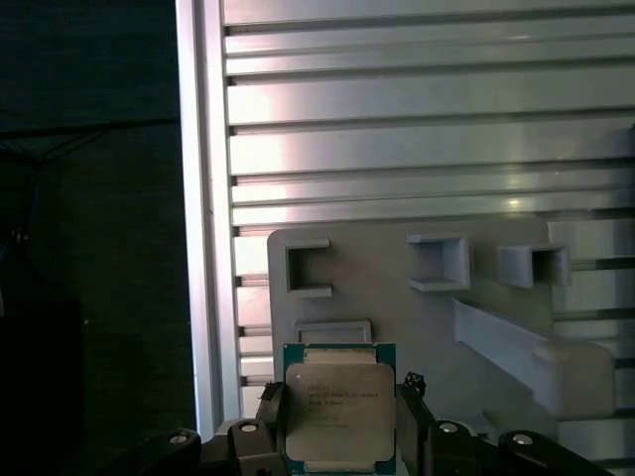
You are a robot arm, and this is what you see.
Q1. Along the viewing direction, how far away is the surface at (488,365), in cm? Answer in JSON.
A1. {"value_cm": 30.3}

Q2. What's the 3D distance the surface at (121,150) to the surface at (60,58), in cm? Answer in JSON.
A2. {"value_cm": 33.8}

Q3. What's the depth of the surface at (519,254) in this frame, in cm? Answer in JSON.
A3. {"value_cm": 27.2}

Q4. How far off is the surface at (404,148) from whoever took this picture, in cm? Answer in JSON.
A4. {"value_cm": 30.8}

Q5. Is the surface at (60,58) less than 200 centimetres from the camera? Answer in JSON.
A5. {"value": true}

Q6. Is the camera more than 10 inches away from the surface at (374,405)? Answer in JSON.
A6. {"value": false}

